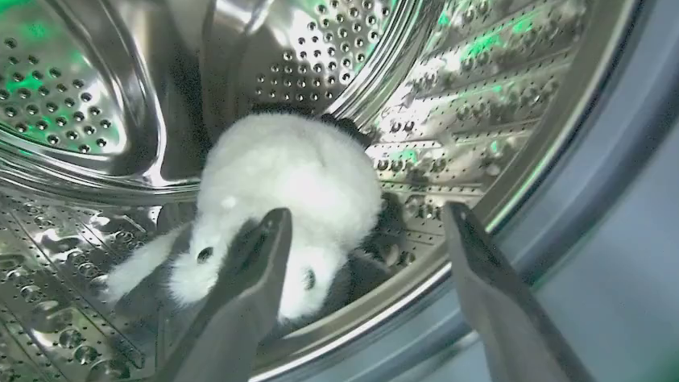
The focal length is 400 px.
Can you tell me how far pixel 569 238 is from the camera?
0.488 feet

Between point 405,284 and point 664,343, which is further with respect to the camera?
point 405,284

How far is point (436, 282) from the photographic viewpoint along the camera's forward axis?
191mm

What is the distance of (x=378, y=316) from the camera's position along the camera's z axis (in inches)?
7.96

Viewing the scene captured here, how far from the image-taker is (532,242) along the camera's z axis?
163 millimetres

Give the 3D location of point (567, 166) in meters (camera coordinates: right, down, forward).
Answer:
(0.093, -0.010, 0.155)

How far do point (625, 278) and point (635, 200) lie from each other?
0.090ft

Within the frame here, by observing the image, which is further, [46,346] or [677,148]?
[46,346]

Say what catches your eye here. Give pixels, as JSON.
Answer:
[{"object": "white panda plush", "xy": [287, 183]}]

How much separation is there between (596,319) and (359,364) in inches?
4.14

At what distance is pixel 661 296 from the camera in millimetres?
118

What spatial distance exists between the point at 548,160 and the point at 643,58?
0.172ft

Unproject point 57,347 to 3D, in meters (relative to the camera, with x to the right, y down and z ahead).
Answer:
(-0.135, 0.075, 0.192)

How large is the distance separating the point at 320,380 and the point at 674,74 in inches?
7.35

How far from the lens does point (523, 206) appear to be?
17.3cm

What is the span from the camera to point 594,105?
5.64 inches

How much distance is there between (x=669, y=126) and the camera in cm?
11.8
